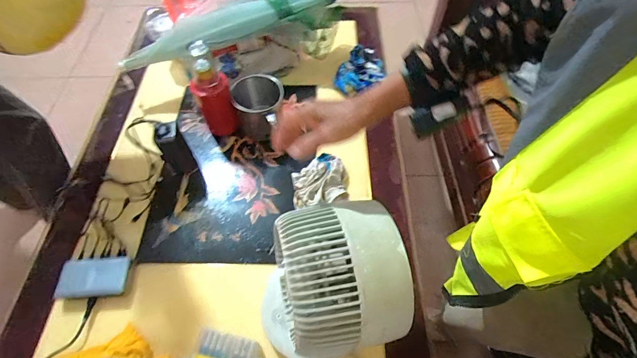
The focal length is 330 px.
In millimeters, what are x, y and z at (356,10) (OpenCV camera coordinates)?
(127, -568, 1122)

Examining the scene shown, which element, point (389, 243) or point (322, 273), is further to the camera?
point (322, 273)

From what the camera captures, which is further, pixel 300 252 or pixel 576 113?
pixel 300 252

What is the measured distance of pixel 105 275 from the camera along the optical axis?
65.7 centimetres

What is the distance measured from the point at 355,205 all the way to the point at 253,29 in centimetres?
62.5

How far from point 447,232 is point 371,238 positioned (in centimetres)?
96.4

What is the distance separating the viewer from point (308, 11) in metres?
0.88

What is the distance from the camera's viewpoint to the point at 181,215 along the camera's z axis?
76.4 cm

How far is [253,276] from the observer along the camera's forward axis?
685mm

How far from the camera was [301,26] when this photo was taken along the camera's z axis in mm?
907

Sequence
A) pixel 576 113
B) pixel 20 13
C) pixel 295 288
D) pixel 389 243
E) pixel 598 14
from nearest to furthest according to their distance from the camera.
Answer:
pixel 598 14 → pixel 576 113 → pixel 389 243 → pixel 295 288 → pixel 20 13

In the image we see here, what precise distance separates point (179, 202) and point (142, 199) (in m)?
0.08

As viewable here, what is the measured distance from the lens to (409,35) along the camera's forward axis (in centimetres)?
201.6

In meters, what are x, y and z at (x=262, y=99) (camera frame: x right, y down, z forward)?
(-0.143, -0.203, 0.856)

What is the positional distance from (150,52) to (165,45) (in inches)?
1.66

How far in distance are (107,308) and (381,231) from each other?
57.3 centimetres

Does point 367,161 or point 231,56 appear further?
point 231,56

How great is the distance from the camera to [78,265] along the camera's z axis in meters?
0.67

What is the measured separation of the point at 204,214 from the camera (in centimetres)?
76.0

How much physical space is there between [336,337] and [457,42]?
1.244ft

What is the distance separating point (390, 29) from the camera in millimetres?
1969

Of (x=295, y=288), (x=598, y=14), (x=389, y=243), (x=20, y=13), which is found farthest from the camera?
(x=20, y=13)

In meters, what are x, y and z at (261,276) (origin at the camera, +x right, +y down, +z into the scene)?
(-0.117, 0.200, 0.683)
